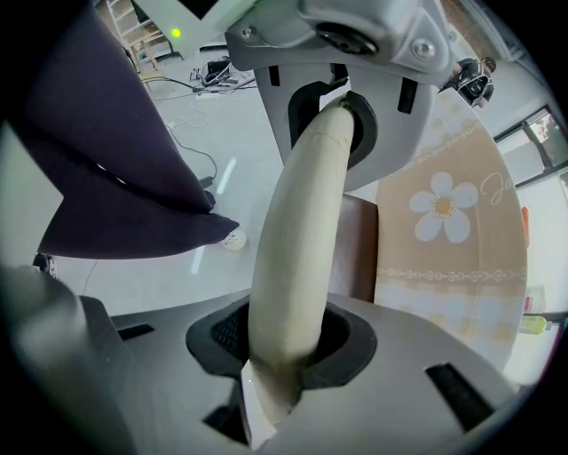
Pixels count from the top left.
The picture puts the point at (355, 162) at a depth of 76 mm.
The picture puts the point at (391, 179) at a depth of 376 mm.
The picture puts the point at (397, 284) at a depth of 284 mm.
The picture puts the point at (176, 131) at a depth of 774 mm.
The picture puts the point at (297, 147) at a depth of 65 mm.
